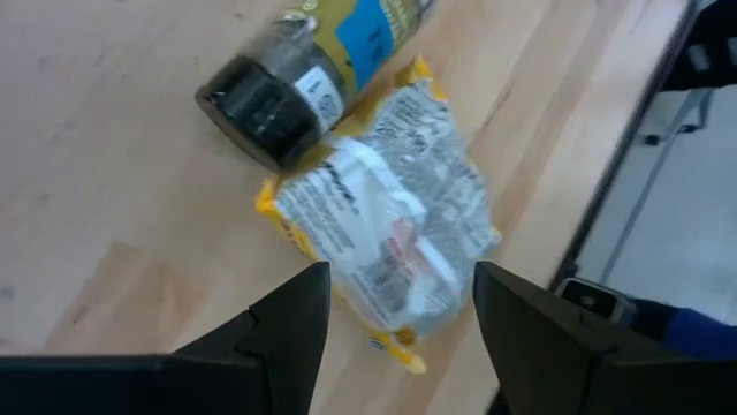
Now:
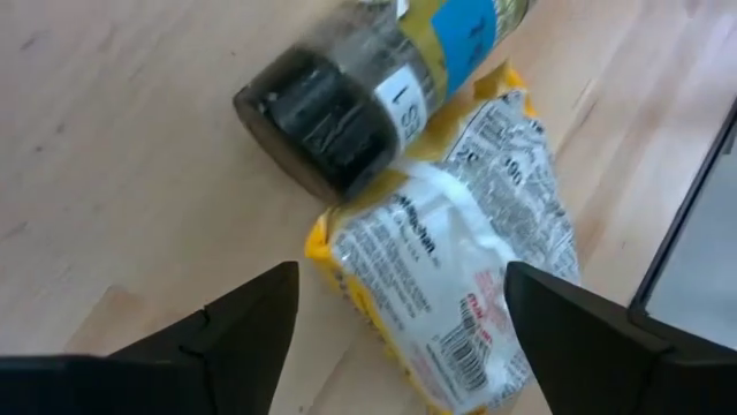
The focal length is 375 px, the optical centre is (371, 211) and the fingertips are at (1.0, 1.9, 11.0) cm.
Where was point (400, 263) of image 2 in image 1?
[327, 211]
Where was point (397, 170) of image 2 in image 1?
[325, 143]
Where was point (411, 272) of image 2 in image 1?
[336, 218]
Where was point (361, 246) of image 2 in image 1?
[295, 199]
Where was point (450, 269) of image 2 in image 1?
[369, 216]
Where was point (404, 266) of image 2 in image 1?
[331, 214]
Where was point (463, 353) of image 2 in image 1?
[382, 280]
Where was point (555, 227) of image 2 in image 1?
[467, 187]
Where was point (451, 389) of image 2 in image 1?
[379, 310]
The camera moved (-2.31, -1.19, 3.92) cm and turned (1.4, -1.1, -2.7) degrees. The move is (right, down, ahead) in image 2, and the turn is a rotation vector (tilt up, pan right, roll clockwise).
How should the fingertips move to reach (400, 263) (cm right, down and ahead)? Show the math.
In image 1: (327, 211)
Lens distortion: small
With the camera's turn undone = (327, 211) rotated by (-1.4, 1.1, 2.7) degrees = (334, 218)
Parallax in x = 334 − 400 = -66 px
Pixels from centre = 334 − 371 = -37 px
Depth = (focal length × move right − pixels from centre × move ahead) ÷ parallax = (375 × (-2.31) − (-37) × 3.92) ÷ (-66) = (-866.25 − (-145.04)) ÷ (-66) = -721.21 ÷ (-66) = 10.9 cm
Right of the camera = (x − centre x) × depth ÷ focal length = (400 − 371) × 10.9 ÷ 375 = 0.8 cm
Down from the camera = (y − centre y) × depth ÷ focal length = (263 − 211) × 10.9 ÷ 375 = 1.5 cm
Offset = (right, down, depth) − fingertips = (0.8, 1.5, 10.9) − (1.0, 1.9, 11.0) = (-0.2, -0.4, -0.1) cm
Between the fingers? yes
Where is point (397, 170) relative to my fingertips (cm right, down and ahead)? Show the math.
In image 1: (325, 143)
Lens distortion: small
With the camera's turn undone = (325, 143) rotated by (-1.4, 1.1, 2.7) degrees = (335, 151)
Parallax in x = 335 − 397 = -62 px
Pixels from centre = 335 − 371 = -36 px
Depth = (focal length × move right − pixels from centre × move ahead) ÷ parallax = (375 × (-2.31) − (-36) × 3.92) ÷ (-62) = (-866.25 − (-141.12)) ÷ (-62) = -725.13 ÷ (-62) = 11.7 cm
Right of the camera = (x − centre x) × depth ÷ focal length = (397 − 371) × 11.7 ÷ 375 = 0.8 cm
Down from the camera = (y − centre y) × depth ÷ focal length = (170 − 211) × 11.7 ÷ 375 = -1.3 cm
Offset = (right, down, depth) − fingertips = (0.8, -1.3, 11.7) − (1.0, 1.9, 11.0) = (-0.2, -3.2, 0.7) cm
Between the fingers? no
